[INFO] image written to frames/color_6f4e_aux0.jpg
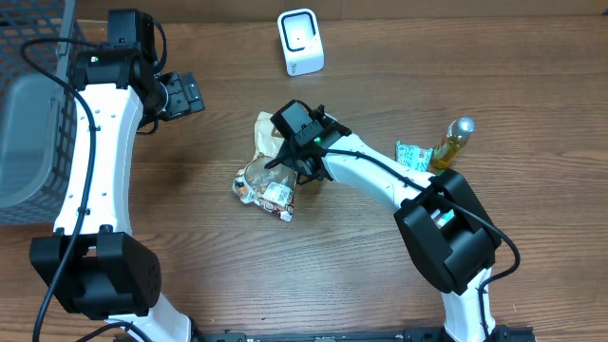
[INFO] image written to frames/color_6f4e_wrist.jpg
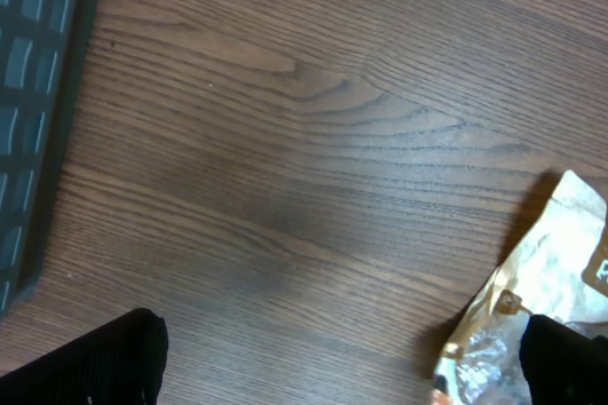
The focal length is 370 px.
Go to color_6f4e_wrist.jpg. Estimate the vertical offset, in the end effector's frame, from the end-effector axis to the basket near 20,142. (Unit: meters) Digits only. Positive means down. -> -0.010
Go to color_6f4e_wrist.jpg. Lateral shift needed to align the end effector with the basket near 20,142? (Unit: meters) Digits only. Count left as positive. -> 0.179
